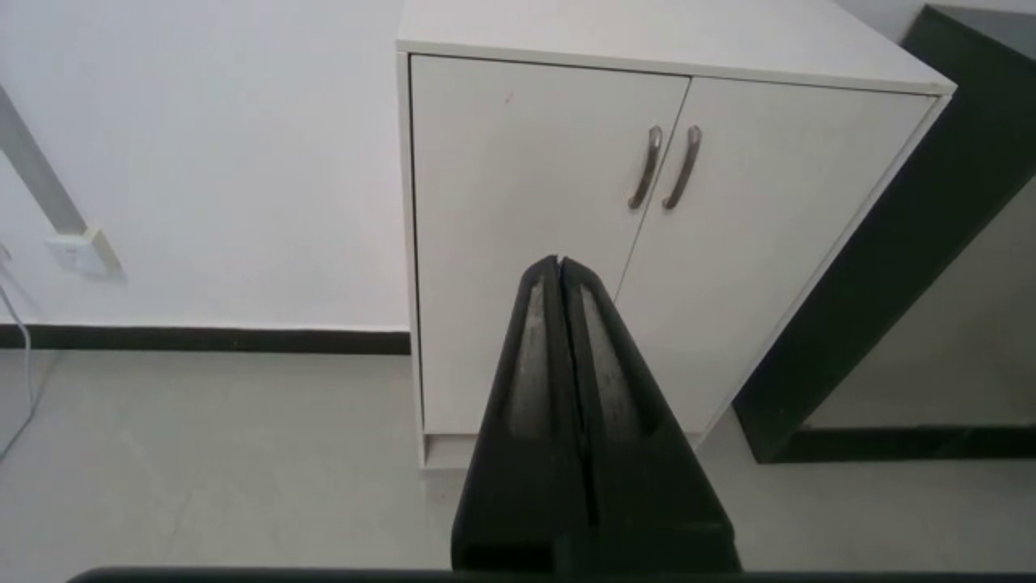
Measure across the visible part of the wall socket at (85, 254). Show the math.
Real size: about 10.3 cm
Edges: (58, 260), (111, 249)
Size in the image = sqrt((111 - 58)^2 + (260 - 249)^2) = 54 px
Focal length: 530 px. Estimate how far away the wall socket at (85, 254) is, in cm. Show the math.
Depth = focal length * real size / size in the image = 530 * 10.3 / 54 = 101.1 cm
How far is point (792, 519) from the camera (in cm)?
112.9
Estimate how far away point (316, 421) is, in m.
1.150
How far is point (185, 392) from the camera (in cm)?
115.9
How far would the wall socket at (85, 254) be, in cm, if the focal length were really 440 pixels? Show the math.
Depth = focal length * real size / size in the image = 440 * 10.3 / 54 = 83.9 cm
